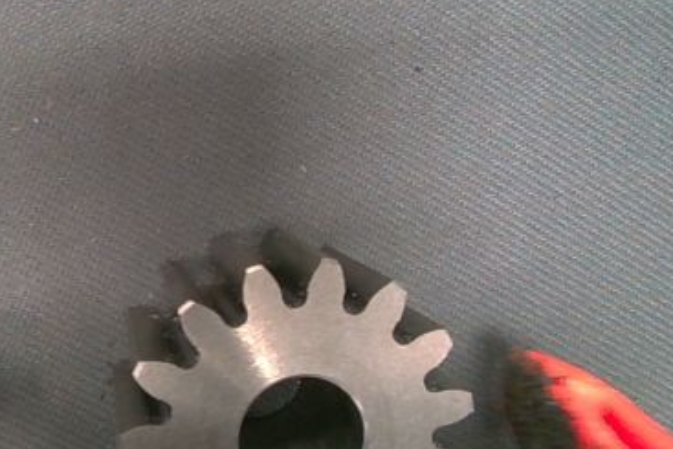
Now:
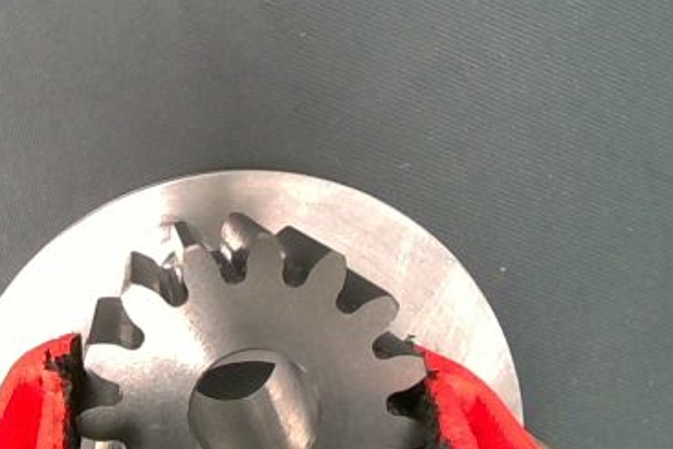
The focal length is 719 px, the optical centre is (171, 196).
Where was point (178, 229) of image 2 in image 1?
moved
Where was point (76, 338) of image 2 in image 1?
on the gripper
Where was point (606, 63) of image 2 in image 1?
out of view
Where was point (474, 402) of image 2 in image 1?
on the gripper
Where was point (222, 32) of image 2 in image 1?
out of view
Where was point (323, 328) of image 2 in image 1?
moved
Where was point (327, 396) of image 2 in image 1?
moved
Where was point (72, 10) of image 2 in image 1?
out of view
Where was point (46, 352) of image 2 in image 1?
on the gripper
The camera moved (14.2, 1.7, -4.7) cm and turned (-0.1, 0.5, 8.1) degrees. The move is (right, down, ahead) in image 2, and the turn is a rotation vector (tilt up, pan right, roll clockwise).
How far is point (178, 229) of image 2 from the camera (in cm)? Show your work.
In image 1: it moved, so can't triangulate
Estimated depth ≈ 13.6 cm
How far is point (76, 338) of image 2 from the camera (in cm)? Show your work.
In image 1: it moves with the camera, so can't triangulate
Estimated depth ≈ 9.2 cm
